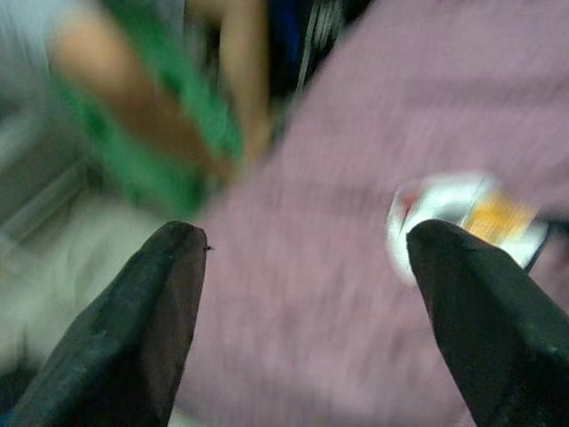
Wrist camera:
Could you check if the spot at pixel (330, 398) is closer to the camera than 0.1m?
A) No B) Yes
A)

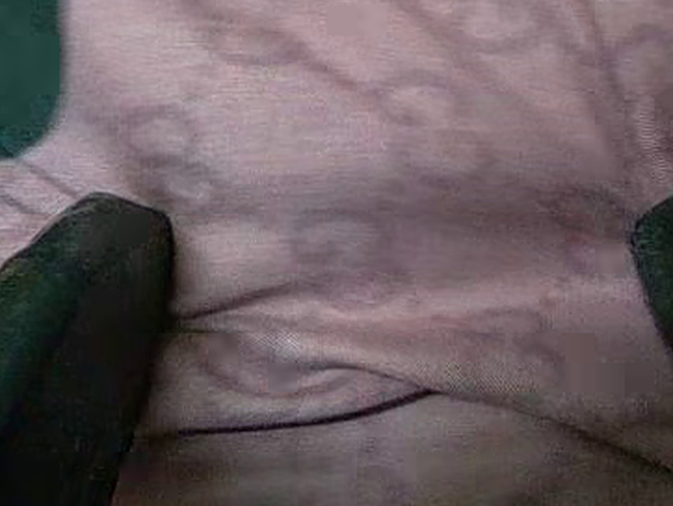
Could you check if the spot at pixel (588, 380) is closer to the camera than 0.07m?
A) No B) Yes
A)

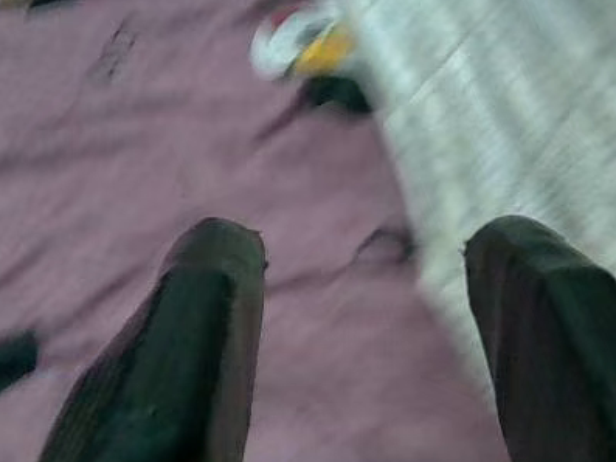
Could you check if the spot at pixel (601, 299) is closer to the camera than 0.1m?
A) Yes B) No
A)

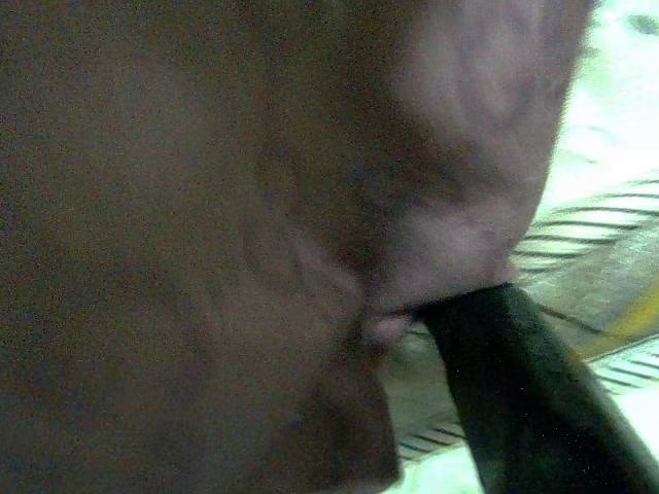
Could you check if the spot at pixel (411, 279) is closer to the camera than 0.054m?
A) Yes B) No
B)

